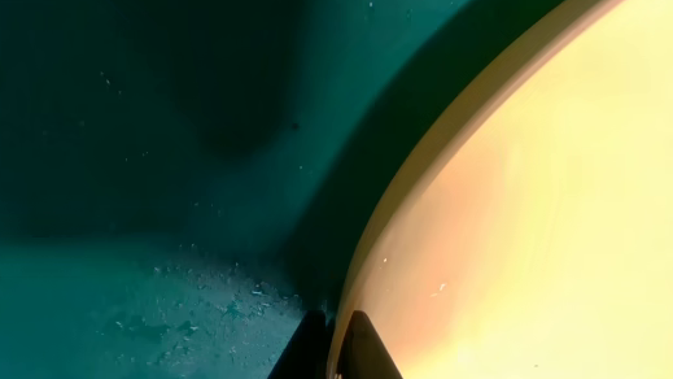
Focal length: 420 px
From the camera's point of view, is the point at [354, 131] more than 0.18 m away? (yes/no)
no
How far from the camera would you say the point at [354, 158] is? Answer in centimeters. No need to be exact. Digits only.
8
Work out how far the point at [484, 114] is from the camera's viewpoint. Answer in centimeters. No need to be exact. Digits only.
8
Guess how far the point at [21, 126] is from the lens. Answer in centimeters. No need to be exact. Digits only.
6
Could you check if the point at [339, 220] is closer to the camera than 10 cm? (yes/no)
yes
